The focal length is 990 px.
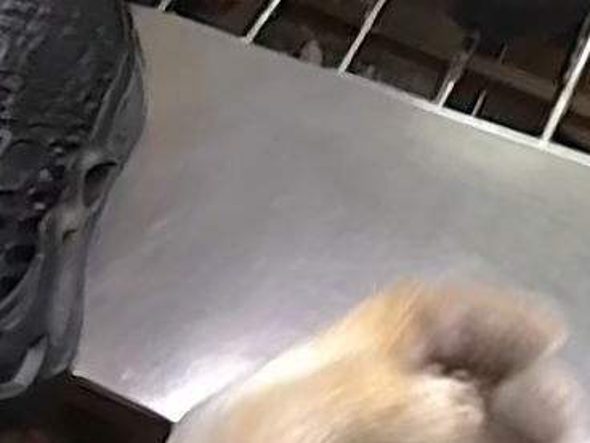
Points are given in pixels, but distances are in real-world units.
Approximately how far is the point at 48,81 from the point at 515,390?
392 millimetres

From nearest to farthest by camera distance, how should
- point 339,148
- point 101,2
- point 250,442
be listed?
1. point 250,442
2. point 339,148
3. point 101,2

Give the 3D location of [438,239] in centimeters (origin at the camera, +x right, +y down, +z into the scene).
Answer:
(8.0, 1.0, 55.1)

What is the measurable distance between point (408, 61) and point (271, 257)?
433mm

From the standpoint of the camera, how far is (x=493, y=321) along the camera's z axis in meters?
0.313

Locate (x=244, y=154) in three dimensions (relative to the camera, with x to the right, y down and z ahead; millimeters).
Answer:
(-29, -39, 575)

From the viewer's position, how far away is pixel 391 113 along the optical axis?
575 millimetres

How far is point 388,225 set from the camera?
21.86 inches

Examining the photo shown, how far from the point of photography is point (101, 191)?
22.39 inches

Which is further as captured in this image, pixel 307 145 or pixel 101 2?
pixel 101 2

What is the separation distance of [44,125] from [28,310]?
0.452 ft

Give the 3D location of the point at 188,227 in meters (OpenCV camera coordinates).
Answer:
(-0.060, 0.003, 0.561)

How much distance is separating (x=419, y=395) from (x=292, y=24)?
2.474 feet

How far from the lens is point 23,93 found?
60.4cm

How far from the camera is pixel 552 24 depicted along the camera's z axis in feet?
2.132

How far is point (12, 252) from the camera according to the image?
1.735 ft

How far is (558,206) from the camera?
549 mm

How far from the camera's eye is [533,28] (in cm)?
65.2

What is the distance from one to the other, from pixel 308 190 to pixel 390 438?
0.999 ft

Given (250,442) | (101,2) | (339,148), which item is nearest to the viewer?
(250,442)

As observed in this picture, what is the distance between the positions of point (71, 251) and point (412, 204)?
0.619 feet

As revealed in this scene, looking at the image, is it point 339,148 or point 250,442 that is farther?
point 339,148

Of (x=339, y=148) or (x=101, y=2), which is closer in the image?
(x=339, y=148)
